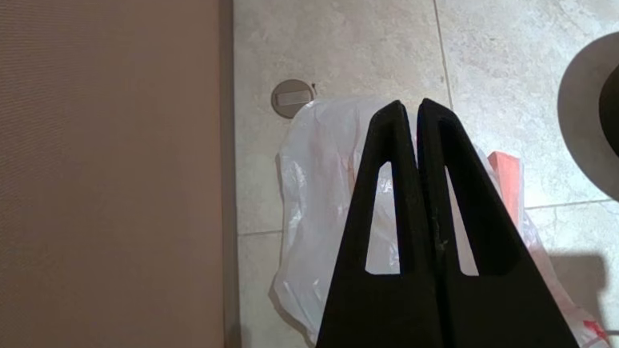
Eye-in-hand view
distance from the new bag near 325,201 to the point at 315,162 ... 5 centimeters.
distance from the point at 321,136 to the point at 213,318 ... 24 centimeters.
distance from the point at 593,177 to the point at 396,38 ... 34 centimeters.
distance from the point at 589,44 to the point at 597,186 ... 23 centimeters.
